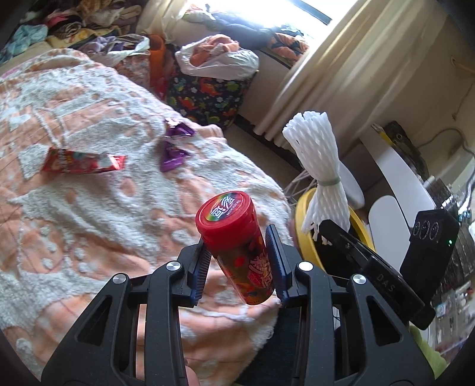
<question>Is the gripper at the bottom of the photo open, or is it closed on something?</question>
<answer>The gripper is closed on a red item held between its black fingers.</answer>
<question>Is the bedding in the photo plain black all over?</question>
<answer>No, it has a pale, patterned design in white and peach tones.</answer>
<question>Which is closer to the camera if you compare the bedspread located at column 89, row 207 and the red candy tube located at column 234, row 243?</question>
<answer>red candy tube</answer>
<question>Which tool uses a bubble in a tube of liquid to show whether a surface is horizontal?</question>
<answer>A spirit level uses a bubble to show whether a surface is horizontal.</answer>
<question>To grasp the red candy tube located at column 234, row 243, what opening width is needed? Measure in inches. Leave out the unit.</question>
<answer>1.2</answer>
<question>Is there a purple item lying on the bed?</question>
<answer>Yes, there is.</answer>
